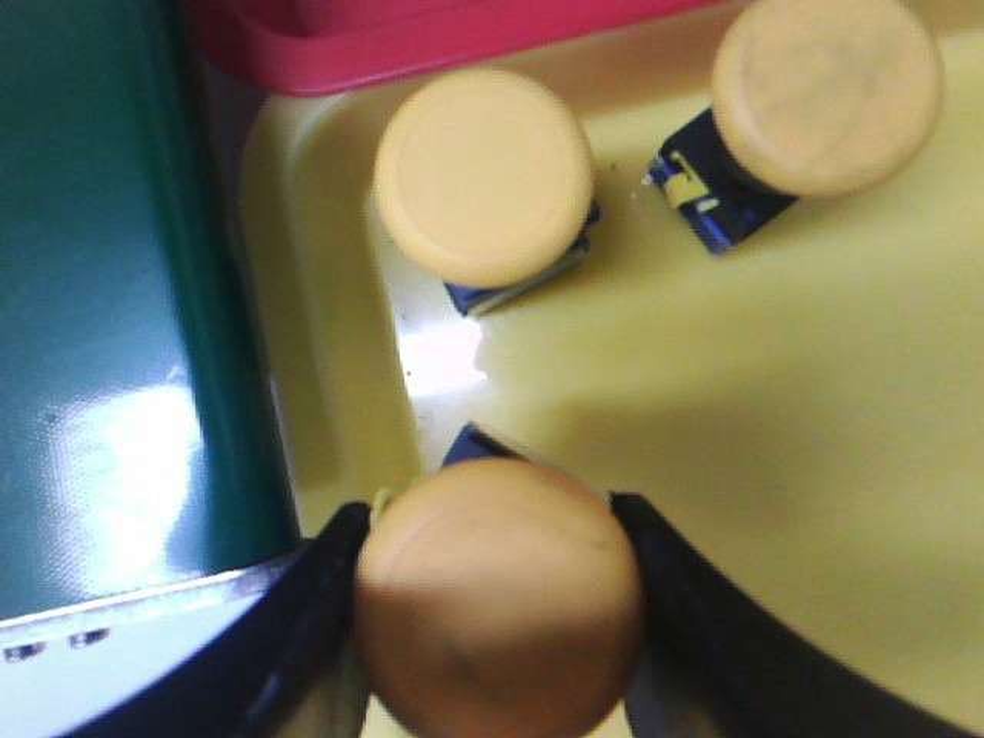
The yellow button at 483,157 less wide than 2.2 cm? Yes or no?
No

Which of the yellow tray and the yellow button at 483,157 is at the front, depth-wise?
yellow button

